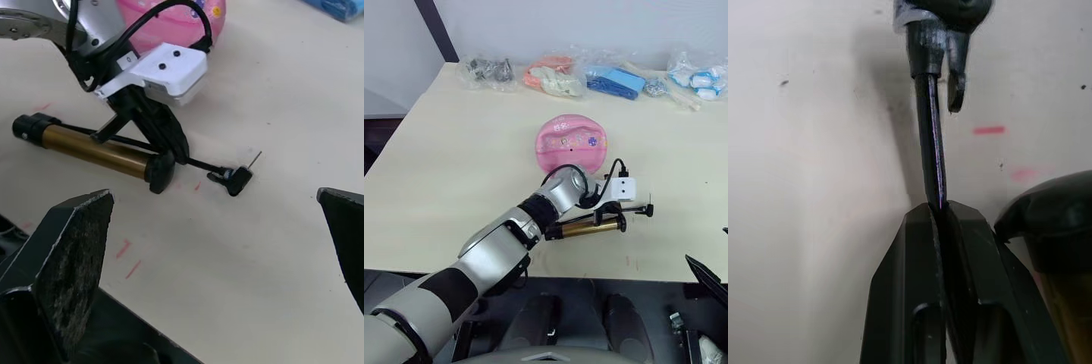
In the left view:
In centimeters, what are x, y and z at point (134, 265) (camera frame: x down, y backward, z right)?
(7.3, -25.9, -4.1)

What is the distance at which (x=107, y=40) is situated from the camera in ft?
0.784

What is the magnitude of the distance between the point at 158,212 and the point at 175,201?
2.1 centimetres

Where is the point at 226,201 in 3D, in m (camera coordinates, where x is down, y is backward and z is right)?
(0.019, -0.296, 0.044)

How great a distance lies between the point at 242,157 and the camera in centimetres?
32.5

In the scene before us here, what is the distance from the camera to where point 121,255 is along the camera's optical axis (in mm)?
265

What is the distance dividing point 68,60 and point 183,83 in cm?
10.7

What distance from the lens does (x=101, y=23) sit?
23.7 cm

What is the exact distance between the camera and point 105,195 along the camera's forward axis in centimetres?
9.8

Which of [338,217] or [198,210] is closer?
[338,217]

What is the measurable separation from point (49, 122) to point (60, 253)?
29.1cm

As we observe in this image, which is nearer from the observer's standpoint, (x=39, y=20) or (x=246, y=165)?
(x=39, y=20)

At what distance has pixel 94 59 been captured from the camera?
24.3 centimetres

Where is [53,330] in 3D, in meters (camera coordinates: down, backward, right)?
(0.030, -0.061, -0.026)

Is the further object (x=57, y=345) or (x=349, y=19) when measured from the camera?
(x=349, y=19)

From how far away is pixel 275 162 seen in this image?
0.321 meters

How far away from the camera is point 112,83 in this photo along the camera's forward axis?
24.6 cm

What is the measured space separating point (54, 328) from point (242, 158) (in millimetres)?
285

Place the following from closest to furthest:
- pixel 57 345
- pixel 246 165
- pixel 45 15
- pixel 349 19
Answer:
pixel 57 345, pixel 45 15, pixel 246 165, pixel 349 19

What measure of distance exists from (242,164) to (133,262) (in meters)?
0.152

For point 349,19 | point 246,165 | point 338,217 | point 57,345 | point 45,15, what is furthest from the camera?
point 349,19

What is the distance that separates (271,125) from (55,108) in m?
0.263

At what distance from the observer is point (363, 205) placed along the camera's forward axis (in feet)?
0.247
